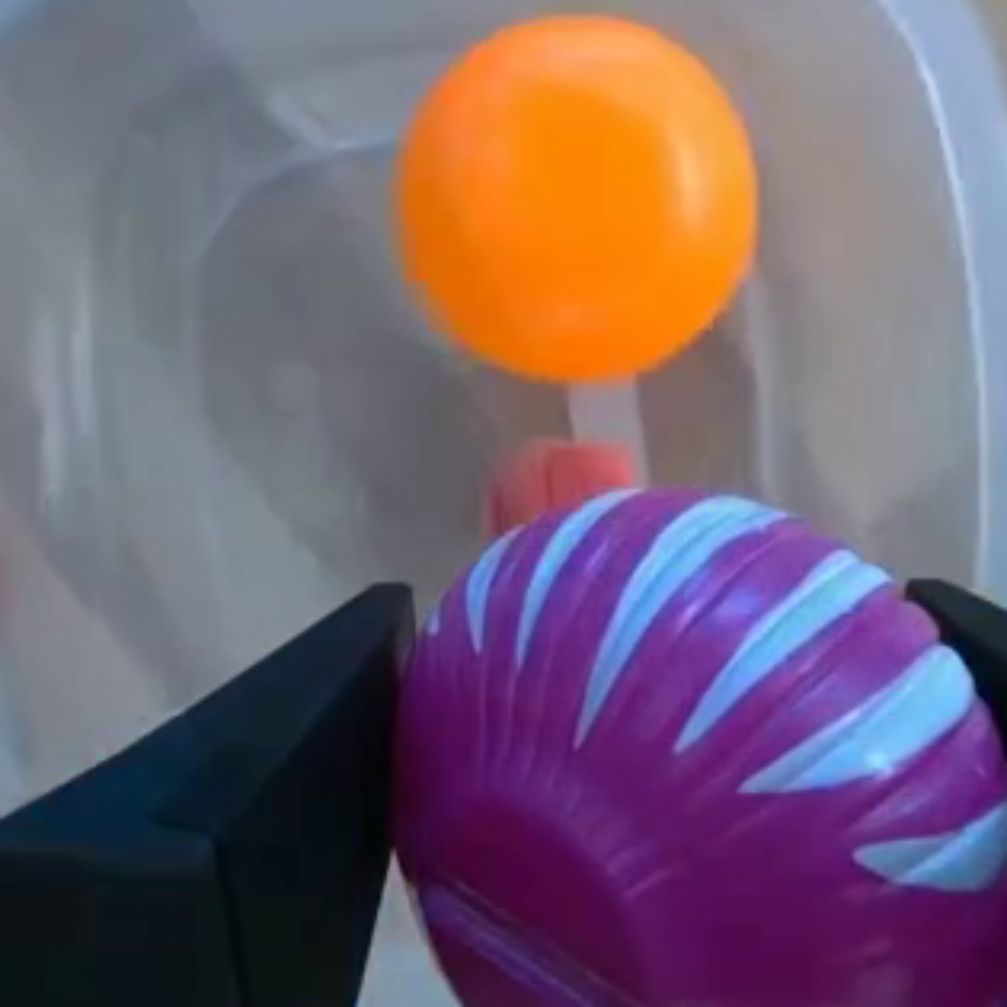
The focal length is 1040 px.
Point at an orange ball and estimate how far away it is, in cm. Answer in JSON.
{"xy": [580, 193], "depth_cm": 13.7}
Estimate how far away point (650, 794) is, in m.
0.070
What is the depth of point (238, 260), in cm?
18.9
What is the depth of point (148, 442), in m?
0.195
